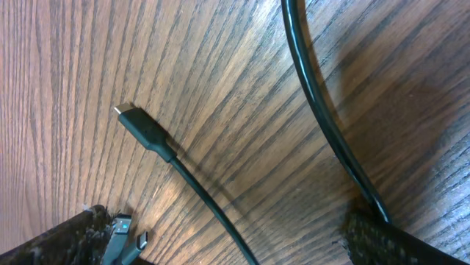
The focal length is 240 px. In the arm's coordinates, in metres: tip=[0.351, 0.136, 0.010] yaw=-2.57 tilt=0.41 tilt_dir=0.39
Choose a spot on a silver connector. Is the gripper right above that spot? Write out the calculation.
Silver connector: at (125, 107)
Spot straight below the gripper: (250, 190)
Gap right in the image ≈ -0.072 m
Gap up in the image ≈ 0.033 m
Image right, in the arm's axes = (cos(yaw), sin(yaw)) = (cos(-2.57), sin(-2.57)) = (-0.841, -0.541)
Image up, in the arm's axes = (-sin(yaw), cos(yaw)) = (0.541, -0.841)
Move = gap right × image right + gap up × image up = -0.072 × (-0.841, -0.541) + 0.033 × (0.541, -0.841) = (0.078, 0.011) m
Target = tip + move = (0.351, 0.136) + (0.078, 0.011) = (0.429, 0.147) m
Length of the move = √(0.078² + 0.011²) = 0.079 m
Lined up (within 0.02 m)? 0.079 ≥ 0.02, so no
